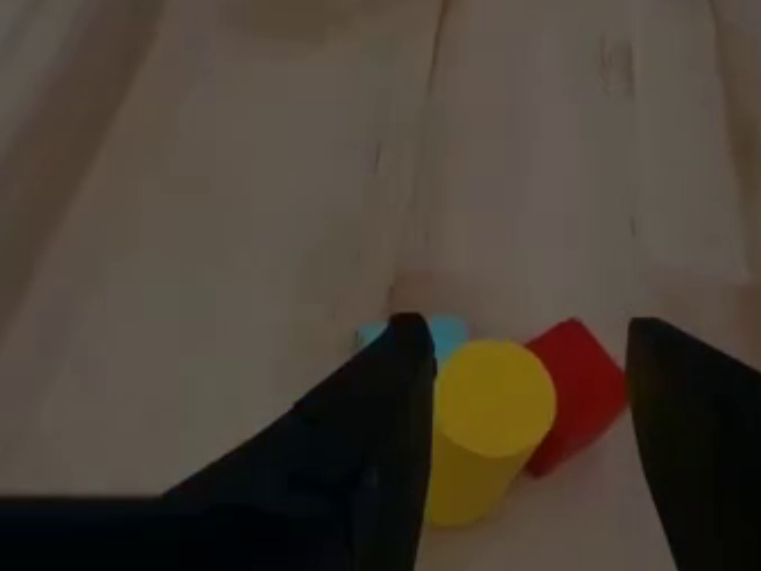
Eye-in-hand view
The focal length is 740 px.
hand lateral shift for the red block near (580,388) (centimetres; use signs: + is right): 1.9
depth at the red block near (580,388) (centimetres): 20.1
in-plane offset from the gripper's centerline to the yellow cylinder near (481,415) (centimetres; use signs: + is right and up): (-0.9, -3.8)
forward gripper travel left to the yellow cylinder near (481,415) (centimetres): 4.0
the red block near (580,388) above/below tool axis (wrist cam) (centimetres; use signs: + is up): -5.4
